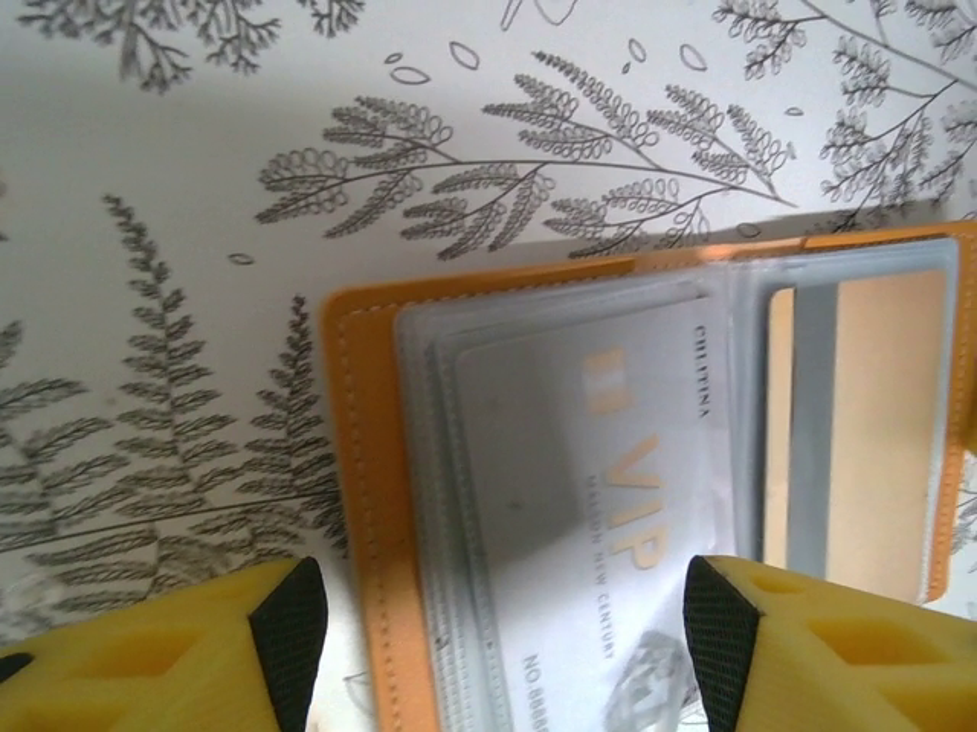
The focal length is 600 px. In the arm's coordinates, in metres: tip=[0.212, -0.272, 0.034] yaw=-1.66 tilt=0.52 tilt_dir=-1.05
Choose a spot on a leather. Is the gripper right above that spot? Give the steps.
Leather: pixel (357, 316)
Spot straight below the gripper: (480, 558)
Error right in the image ≈ -0.018 m
Error up in the image ≈ 0.042 m
Image right, in the arm's axes = (cos(yaw), sin(yaw)) = (cos(-1.66), sin(-1.66)) = (-0.089, -0.996)
Image up, in the arm's axes = (-sin(yaw), cos(yaw)) = (0.996, -0.089)
Move = error right × image right + error up × image up = -0.018 × (-0.089, -0.996) + 0.042 × (0.996, -0.089) = (0.043, 0.014) m
New position = tip + move = (0.212, -0.272) + (0.043, 0.014) = (0.255, -0.258) m
Length of the move = √(0.043² + 0.014²) = 0.045 m
Lined up (within 0.02 m)? 0.045 ≥ 0.02, so no
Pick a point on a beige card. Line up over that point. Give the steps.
Beige card: pixel (890, 316)
Spot straight below the gripper: (480, 558)
Error right in the image ≈ 0.099 m
Error up in the image ≈ 0.037 m
Image right, in the arm's axes = (cos(yaw), sin(yaw)) = (cos(-1.66), sin(-1.66)) = (-0.089, -0.996)
Image up, in the arm's axes = (-sin(yaw), cos(yaw)) = (0.996, -0.089)
Move = error right × image right + error up × image up = 0.099 × (-0.089, -0.996) + 0.037 × (0.996, -0.089) = (0.028, -0.102) m
New position = tip + move = (0.212, -0.272) + (0.028, -0.102) = (0.240, -0.374) m
Length of the move = √(0.028² + (-0.102)²) = 0.106 m
Lined up to begin with (within 0.02 m)? 0.106 ≥ 0.02, so no
